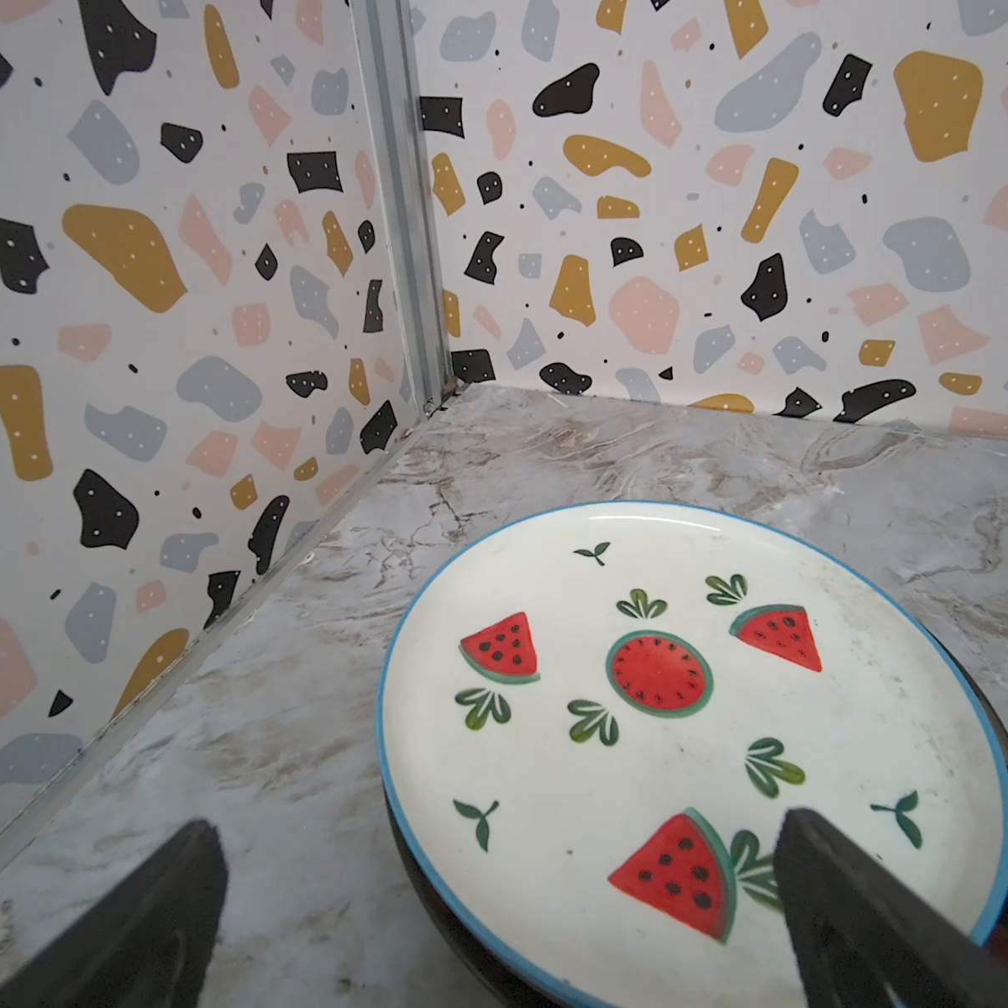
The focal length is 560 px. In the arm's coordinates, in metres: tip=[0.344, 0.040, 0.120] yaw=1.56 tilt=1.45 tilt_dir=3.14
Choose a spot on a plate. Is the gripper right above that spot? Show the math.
Plate: at (695, 684)
Going straight down, the gripper lands: below the picture
Gap right in the picture: about 0.073 m
Gap up in the picture: about 0.099 m
Picture right, in the arm's axes = (cos(yaw), sin(yaw)) = (cos(1.56), sin(1.56)) = (0.011, 1.000)
Picture up, in the arm's axes = (-sin(yaw), cos(yaw)) = (-1.000, 0.011)
Move = gap right * picture right + gap up * picture up = 0.073 * (0.011, 1.000) + 0.099 * (-1.000, 0.011) = (-0.098, 0.074) m
New position = tip + move = (0.344, 0.040) + (-0.098, 0.074) = (0.246, 0.114) m
Distance to move = sqrt((-0.098)^2 + 0.074^2) = 0.123 m
Lined up (within 0.02 m)? 0.123 >= 0.02, so no
